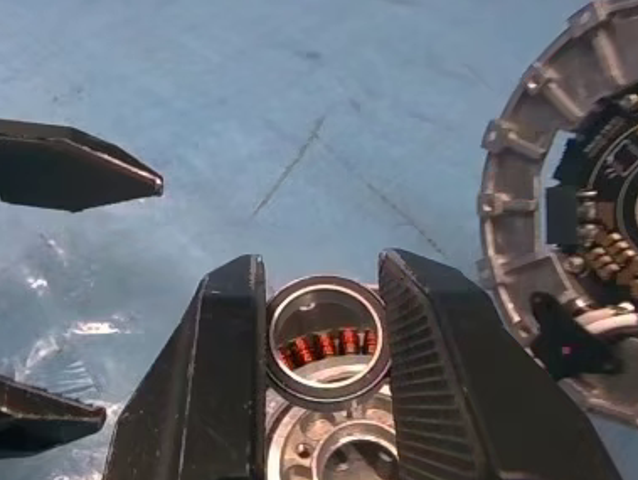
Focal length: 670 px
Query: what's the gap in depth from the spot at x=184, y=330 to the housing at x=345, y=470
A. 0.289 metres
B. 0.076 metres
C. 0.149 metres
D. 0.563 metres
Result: B
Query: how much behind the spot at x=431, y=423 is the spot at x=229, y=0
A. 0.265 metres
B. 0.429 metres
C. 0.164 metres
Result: A
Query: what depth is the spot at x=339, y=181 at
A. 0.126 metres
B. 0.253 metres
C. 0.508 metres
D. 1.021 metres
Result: B
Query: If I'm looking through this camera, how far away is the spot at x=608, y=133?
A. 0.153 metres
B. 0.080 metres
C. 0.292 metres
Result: A
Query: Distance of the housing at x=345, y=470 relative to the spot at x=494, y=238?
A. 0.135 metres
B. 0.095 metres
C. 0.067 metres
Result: C
